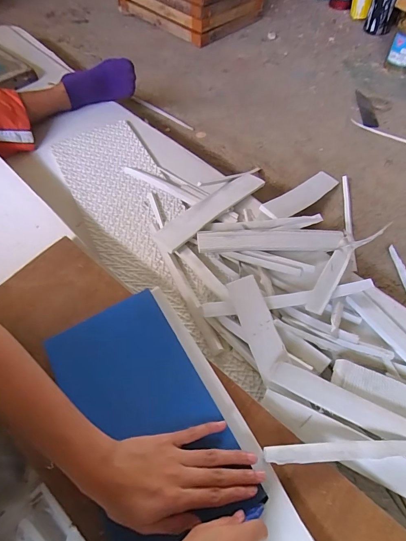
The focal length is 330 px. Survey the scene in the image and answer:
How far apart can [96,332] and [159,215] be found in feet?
0.996

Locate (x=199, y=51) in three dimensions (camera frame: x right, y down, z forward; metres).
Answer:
(-0.010, -0.837, 1.227)

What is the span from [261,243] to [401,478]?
0.382 meters

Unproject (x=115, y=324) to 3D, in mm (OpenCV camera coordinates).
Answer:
(-115, 72, 439)

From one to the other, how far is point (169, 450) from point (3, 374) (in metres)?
0.179

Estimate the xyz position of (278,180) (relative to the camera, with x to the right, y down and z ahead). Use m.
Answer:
(0.196, -0.232, 0.829)

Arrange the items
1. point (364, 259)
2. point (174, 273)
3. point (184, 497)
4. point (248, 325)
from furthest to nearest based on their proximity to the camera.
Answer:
point (364, 259) > point (174, 273) > point (248, 325) > point (184, 497)

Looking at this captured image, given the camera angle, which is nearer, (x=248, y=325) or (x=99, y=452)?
(x=99, y=452)

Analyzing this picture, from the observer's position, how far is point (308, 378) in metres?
0.427

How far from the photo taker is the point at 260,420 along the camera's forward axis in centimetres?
39.6

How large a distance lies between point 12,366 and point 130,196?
463 mm

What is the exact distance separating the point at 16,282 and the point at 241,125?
737 millimetres

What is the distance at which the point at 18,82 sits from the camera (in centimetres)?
94.7

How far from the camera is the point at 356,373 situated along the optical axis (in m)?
0.448

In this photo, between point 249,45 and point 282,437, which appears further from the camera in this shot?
point 249,45

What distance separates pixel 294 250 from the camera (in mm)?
597

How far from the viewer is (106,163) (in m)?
0.749

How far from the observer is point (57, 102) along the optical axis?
858 mm

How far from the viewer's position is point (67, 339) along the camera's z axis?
42.8 cm

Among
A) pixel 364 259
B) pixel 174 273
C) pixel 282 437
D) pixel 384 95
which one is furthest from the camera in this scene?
pixel 384 95

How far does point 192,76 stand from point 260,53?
315 mm

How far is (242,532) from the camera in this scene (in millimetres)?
288

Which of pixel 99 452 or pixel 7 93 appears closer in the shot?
pixel 99 452
